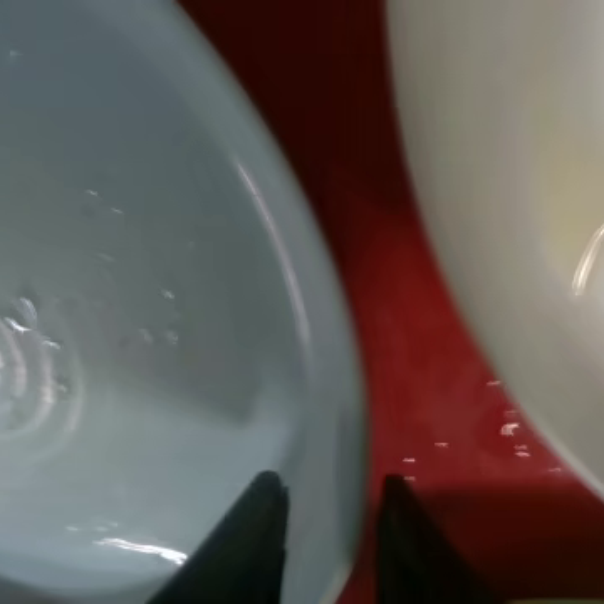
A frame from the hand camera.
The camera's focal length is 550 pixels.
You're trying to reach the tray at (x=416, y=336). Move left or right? right
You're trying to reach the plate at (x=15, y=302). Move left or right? left
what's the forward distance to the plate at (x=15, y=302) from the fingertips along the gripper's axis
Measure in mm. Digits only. 31
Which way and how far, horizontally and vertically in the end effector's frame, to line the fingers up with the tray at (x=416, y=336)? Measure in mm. 16 to the right and 24 up
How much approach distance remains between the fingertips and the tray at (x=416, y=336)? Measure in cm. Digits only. 1.6
